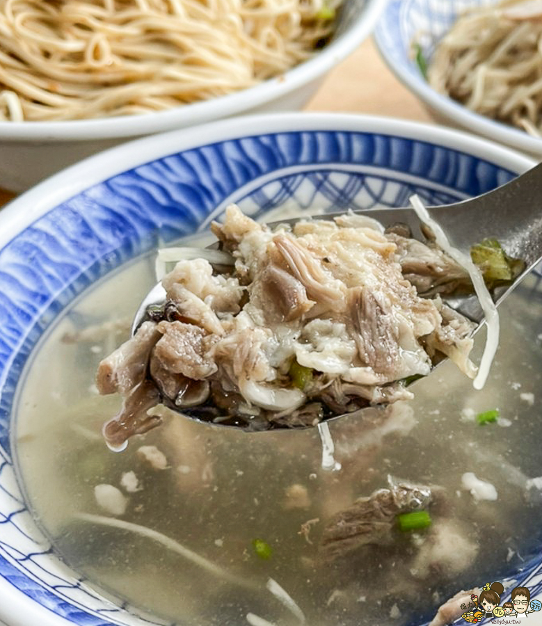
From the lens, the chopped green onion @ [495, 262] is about 0.214 m away.
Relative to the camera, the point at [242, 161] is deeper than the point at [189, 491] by 0.040 m.
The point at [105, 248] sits 0.239 m from the camera.
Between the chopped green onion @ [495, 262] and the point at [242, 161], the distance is 0.065 m.
